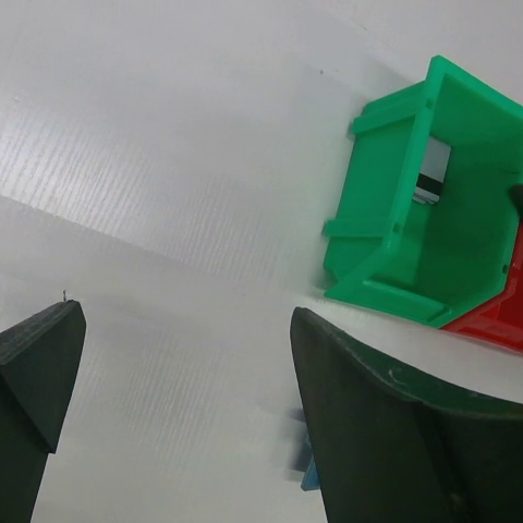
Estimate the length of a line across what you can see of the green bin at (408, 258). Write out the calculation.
Real span ≈ 18.5 cm
Edge pixels: (398, 315), (464, 71)
Apparent span = sqrt((464 - 398)^2 + (315 - 71)^2) = 253 px
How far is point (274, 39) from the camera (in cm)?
33.2
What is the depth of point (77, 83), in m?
0.286
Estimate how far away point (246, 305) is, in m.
0.336
